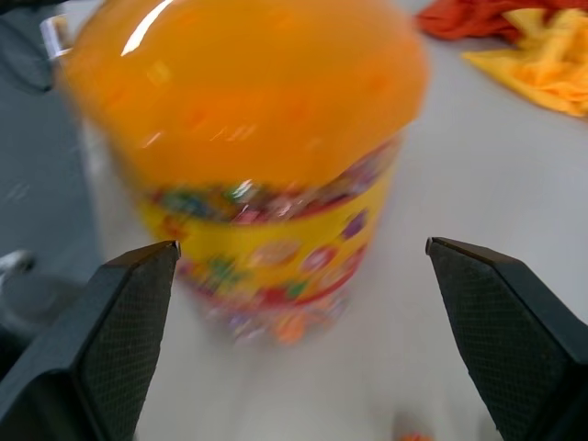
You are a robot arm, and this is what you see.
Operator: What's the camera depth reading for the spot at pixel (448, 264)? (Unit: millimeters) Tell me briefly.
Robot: I'd estimate 93 millimetres.
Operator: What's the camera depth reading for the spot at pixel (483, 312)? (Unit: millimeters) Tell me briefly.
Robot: I'd estimate 76 millimetres.
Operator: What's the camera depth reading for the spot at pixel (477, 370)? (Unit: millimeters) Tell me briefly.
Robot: I'd estimate 78 millimetres.
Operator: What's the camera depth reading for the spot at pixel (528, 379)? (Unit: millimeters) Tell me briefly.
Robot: I'd estimate 63 millimetres.
